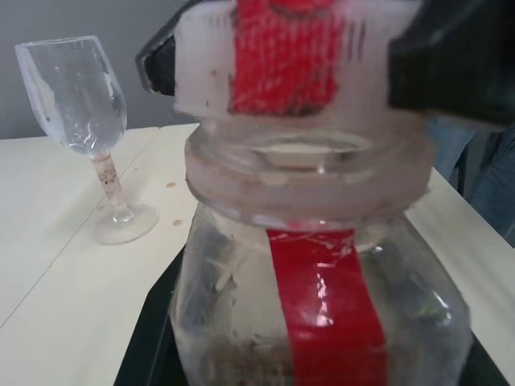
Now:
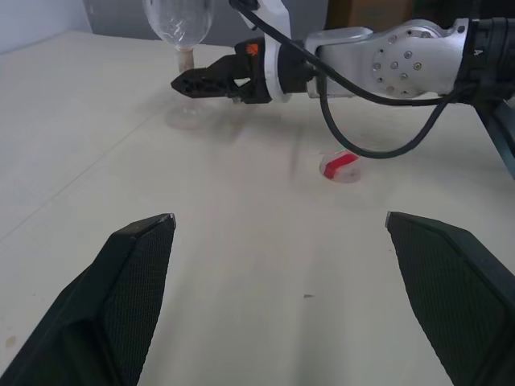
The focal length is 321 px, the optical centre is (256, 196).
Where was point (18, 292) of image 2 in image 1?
out of view
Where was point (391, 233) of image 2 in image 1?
on the gripper
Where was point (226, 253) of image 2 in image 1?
out of view
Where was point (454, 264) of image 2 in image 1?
on the gripper
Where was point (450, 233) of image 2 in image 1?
on the gripper
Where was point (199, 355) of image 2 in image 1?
out of view
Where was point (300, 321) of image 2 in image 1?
out of view
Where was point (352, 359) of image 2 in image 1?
out of view
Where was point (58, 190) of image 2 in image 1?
out of view
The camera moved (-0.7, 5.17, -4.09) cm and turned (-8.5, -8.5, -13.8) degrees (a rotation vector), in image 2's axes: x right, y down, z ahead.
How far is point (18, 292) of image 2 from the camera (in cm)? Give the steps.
In image 1: out of view, so can't triangulate
Estimated depth ≈ 21.0 cm
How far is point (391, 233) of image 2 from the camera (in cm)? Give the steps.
In image 1: it moves with the camera, so can't triangulate
Estimated depth ≈ 10.2 cm
